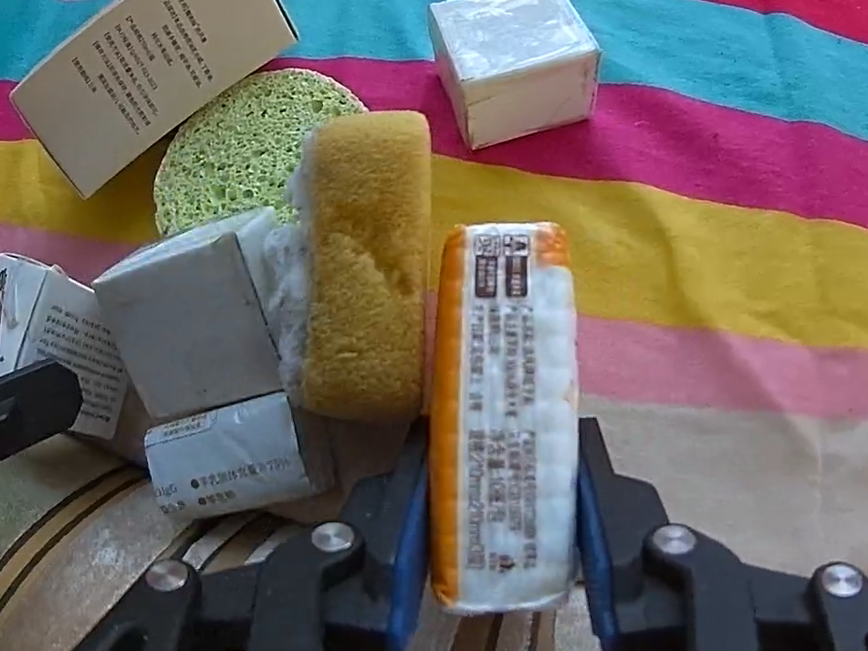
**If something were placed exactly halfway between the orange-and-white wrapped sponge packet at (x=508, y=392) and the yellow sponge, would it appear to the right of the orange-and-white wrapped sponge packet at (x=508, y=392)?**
No.

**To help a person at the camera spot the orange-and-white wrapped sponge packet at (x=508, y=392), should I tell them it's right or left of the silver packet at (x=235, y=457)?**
Right.

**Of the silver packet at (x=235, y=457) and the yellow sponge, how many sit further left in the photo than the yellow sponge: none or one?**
One.

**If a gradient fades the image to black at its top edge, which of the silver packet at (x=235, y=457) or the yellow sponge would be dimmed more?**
The yellow sponge.

